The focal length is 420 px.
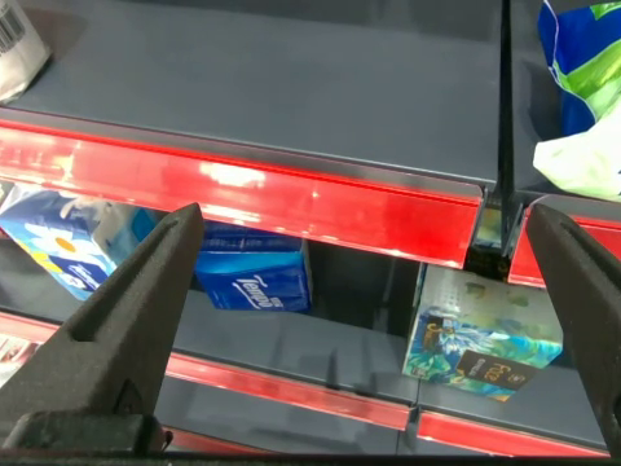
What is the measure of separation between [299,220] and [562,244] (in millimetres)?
158

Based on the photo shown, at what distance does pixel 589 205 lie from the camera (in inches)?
7.41

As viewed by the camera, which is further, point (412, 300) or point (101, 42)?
point (412, 300)

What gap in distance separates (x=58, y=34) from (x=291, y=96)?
0.193 meters

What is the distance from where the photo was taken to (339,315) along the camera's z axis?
0.633 m

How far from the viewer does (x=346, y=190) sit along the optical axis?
228mm

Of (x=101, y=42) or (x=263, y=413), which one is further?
(x=263, y=413)

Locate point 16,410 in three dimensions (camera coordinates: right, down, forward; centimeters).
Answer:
(-4.5, 2.7, 6.6)

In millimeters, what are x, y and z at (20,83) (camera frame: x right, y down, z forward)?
(-186, -96, 278)

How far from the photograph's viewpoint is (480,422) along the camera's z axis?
0.540 meters

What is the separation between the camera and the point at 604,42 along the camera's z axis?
0.192 metres

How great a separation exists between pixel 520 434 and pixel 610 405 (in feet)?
1.765

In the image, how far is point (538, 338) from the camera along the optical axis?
0.395 metres

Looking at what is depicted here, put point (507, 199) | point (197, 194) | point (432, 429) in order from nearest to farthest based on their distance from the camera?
point (507, 199), point (197, 194), point (432, 429)

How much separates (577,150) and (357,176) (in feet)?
0.346

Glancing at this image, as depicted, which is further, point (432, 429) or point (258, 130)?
point (432, 429)

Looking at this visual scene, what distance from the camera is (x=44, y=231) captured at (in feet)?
1.660

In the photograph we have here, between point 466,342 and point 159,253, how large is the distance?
0.407m

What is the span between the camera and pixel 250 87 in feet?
0.898

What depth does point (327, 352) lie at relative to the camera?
1.991 feet

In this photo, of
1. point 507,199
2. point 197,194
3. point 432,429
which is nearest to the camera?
point 507,199

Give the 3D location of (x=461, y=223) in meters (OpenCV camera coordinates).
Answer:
(0.078, -0.005, 0.215)

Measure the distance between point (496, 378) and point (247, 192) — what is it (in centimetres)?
40.2
